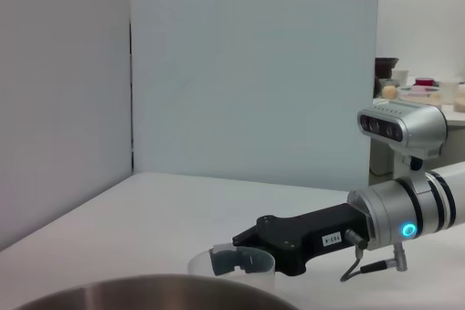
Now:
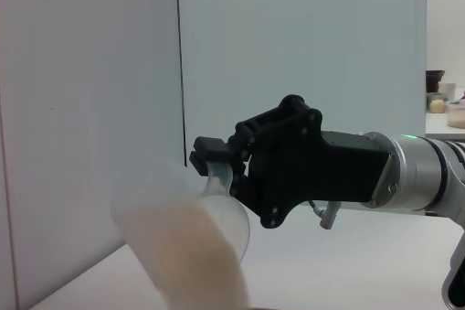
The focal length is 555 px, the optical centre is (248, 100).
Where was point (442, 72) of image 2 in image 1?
[396, 60]
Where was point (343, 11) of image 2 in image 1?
out of view
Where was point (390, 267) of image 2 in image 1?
hidden
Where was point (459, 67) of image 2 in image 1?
[411, 54]
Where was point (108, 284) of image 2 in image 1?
[41, 255]
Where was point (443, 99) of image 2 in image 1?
[395, 85]
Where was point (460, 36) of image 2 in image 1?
[415, 25]
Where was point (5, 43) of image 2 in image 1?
out of view
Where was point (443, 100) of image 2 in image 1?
[394, 86]
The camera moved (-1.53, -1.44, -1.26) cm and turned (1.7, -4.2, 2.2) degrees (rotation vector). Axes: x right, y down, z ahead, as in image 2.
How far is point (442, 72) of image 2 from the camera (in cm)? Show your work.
In image 1: (396, 60)
Lens distortion: small
Corrected for the turn = (396, 60) rotated by (-1.7, 4.2, -2.2) degrees = (439, 69)
Parallax in x = 439 - 442 = -3 px, too small to triangulate
Estimated depth ≈ 244.6 cm
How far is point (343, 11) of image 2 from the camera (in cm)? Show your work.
In image 1: out of view, so can't triangulate
Estimated depth ≈ 85.7 cm
